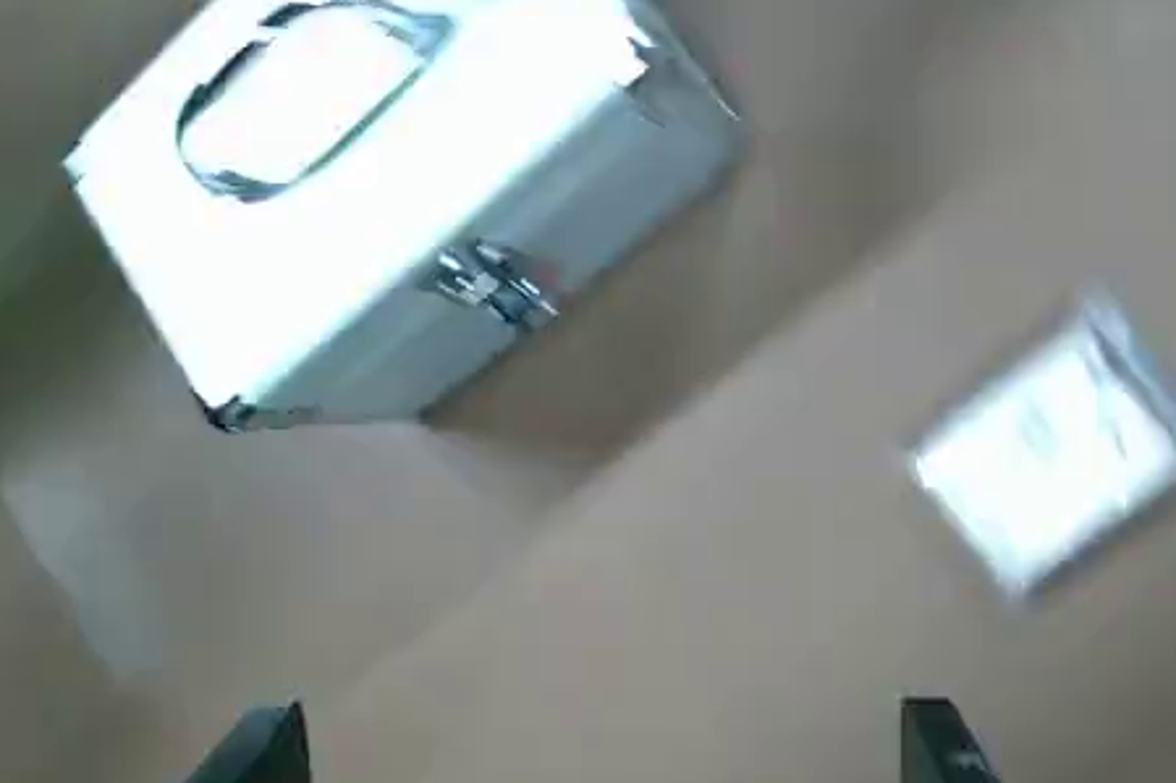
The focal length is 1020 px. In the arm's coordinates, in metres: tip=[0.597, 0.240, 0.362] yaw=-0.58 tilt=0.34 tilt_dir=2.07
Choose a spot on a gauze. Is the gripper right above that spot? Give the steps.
Gauze: pixel (1064, 443)
Going straight down, the gripper lands at: (875, 496)
Gap right in the picture ≈ 0.086 m
Gap up in the picture ≈ 0.027 m
Picture right, in the arm's axes = (cos(yaw), sin(yaw)) = (cos(-0.58), sin(-0.58)) = (0.836, -0.548)
Picture up, in the arm's axes = (-sin(yaw), cos(yaw)) = (0.548, 0.836)
Move = gap right × picture right + gap up × picture up = 0.086 × (0.836, -0.548) + 0.027 × (0.548, 0.836) = (0.087, -0.025) m
New position = tip + move = (0.597, 0.240) + (0.087, -0.025) = (0.684, 0.215) m
Distance to move = √(0.087² + (-0.025)²) = 0.091 m
Lined up (within 0.02 m)? 0.091 ≥ 0.02, so no
